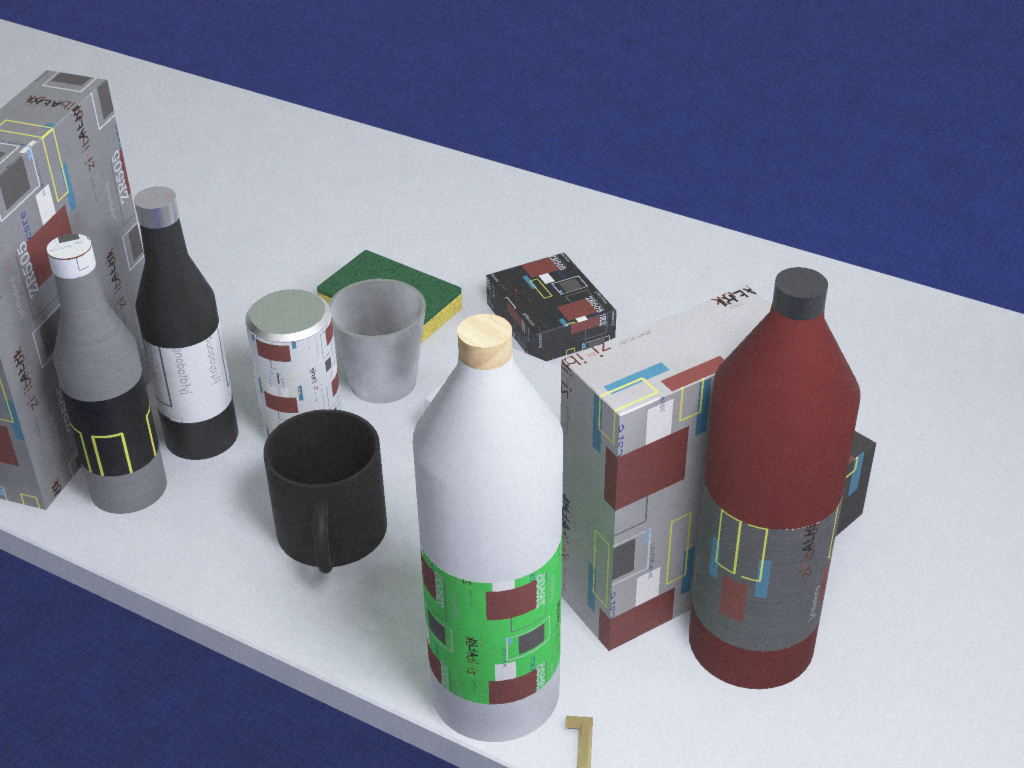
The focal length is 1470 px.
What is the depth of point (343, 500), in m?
1.059
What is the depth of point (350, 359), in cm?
121.1
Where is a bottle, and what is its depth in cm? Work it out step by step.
Location: (103, 386)
Edge pixels: (60, 383), (140, 363)
Apparent span = √((140 − 60)² + (383 − 363)²) = 82 px
Real span ≈ 5.8 cm
Distance from the camera = focal length × real span ÷ apparent span = 1470 × 5.8 ÷ 82 = 104.0 cm
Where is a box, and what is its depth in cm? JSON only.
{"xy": [551, 307], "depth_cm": 128.6}
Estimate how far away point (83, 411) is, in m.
1.078
